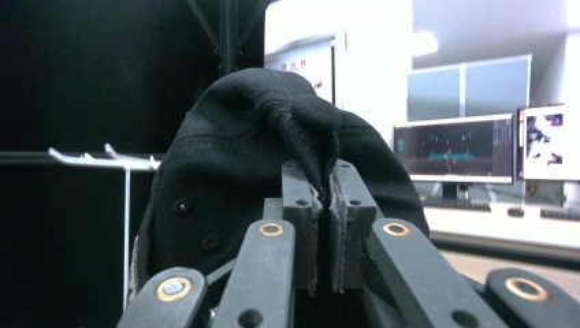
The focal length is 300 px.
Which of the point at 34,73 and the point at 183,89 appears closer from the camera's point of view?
the point at 34,73

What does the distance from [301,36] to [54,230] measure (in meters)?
1.554

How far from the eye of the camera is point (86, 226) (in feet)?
4.164

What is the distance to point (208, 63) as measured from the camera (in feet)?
5.850

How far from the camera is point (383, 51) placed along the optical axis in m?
2.026

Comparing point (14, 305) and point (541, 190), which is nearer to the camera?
point (14, 305)

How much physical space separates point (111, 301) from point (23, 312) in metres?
0.306

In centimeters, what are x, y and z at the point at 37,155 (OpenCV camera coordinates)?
(-95.2, -3.2, 111.5)

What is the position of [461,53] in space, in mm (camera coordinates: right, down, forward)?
(1540, -982, 2640)

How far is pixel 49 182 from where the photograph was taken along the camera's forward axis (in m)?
1.155

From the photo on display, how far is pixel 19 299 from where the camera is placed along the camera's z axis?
1104 mm

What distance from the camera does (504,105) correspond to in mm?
1723

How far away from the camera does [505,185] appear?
4.805ft

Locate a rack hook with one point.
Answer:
[103, 160]

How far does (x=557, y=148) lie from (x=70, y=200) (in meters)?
2.128

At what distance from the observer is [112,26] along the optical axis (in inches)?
51.93

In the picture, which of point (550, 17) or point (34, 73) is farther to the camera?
point (550, 17)

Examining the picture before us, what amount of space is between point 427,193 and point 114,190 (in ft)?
5.702
